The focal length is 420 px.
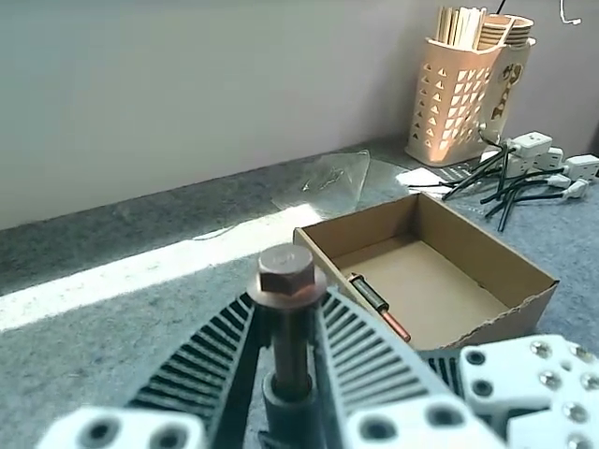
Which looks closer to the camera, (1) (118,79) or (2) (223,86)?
(1) (118,79)

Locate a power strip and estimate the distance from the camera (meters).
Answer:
[552, 151], 0.578 meters

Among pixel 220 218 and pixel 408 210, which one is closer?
pixel 408 210

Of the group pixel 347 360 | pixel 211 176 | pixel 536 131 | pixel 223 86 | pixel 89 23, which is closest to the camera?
pixel 347 360

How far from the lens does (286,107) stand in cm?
54.3

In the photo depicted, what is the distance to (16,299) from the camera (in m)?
0.352

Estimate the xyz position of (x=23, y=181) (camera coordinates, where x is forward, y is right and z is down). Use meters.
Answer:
(0.420, -0.273, -0.041)

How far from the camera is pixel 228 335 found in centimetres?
10.2

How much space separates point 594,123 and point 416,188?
2.334ft

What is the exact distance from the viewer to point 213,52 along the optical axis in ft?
1.497

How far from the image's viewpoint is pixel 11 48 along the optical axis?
360mm

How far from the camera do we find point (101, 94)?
0.418m

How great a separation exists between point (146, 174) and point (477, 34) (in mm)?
449

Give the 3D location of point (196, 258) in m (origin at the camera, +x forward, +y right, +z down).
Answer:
(0.405, -0.099, 0.034)

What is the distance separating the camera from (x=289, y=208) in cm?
48.8

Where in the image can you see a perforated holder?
[468, 84]

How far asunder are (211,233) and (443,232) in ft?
0.765

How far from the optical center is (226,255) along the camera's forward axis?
0.411 metres

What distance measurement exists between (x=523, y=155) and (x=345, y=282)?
38.5 centimetres
